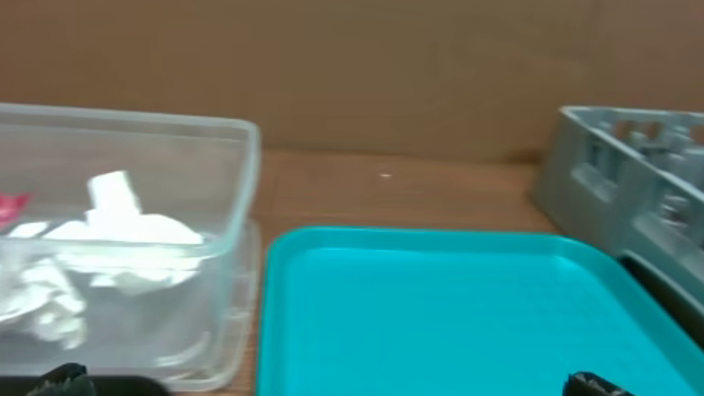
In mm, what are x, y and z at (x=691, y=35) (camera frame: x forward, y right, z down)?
(596, 398, -190)

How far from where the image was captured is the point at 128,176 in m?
0.396

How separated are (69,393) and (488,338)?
313mm

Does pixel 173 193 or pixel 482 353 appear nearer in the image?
pixel 482 353

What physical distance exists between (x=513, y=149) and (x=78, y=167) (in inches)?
19.77

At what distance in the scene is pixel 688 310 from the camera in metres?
0.361

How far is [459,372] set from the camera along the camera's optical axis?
1.044 ft

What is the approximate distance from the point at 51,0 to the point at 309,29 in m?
0.283

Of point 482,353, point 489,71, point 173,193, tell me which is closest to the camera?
point 482,353

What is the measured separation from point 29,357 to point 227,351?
118 millimetres

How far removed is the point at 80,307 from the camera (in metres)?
0.257

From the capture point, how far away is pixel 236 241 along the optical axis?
0.253m

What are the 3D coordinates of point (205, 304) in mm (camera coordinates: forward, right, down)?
(265, -81, 59)

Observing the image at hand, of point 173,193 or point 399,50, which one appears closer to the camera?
point 173,193

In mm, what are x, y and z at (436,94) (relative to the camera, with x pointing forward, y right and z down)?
(601, 102, -125)

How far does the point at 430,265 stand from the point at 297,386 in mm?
173

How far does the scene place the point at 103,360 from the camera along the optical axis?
281 millimetres

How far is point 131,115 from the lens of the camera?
0.376m

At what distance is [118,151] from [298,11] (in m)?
0.268

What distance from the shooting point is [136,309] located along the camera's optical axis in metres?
0.257

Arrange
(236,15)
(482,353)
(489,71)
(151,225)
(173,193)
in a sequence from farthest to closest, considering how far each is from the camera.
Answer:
(489,71) → (236,15) → (173,193) → (151,225) → (482,353)

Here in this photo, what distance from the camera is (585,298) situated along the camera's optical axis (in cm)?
40.4

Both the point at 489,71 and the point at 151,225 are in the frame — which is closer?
the point at 151,225
